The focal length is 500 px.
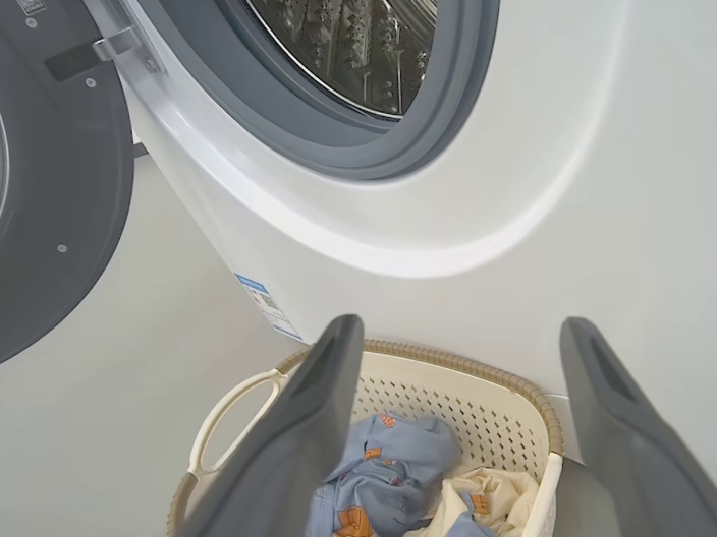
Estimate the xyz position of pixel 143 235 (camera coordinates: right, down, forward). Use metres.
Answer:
(-0.492, -0.075, 1.261)

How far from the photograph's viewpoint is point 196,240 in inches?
44.67

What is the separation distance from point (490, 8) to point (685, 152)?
114mm

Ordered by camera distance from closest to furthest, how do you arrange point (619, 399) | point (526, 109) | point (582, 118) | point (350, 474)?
point (619, 399) < point (582, 118) < point (526, 109) < point (350, 474)

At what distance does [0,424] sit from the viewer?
86.2 centimetres

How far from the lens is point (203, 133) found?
51.6cm

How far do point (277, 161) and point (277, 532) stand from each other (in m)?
0.418

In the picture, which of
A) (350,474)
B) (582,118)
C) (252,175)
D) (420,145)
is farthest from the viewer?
(252,175)

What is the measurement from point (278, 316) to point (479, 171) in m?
0.441

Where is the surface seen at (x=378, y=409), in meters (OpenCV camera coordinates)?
(0.021, 0.152, 0.535)

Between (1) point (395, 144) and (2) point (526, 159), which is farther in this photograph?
(1) point (395, 144)

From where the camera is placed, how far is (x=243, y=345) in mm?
789

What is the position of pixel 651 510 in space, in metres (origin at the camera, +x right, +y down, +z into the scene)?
(0.038, 0.032, 0.059)

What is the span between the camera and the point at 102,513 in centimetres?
63.5

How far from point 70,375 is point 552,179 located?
0.894m

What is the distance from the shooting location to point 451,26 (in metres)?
0.251

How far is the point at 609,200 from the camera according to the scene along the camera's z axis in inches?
9.04

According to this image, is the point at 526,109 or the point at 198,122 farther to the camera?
the point at 198,122

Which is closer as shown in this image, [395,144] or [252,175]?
[395,144]

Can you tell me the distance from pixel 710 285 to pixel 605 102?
0.105 m

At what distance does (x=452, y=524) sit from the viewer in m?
0.350

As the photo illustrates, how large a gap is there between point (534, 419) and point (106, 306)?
0.914 meters

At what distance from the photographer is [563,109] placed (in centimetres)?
23.3
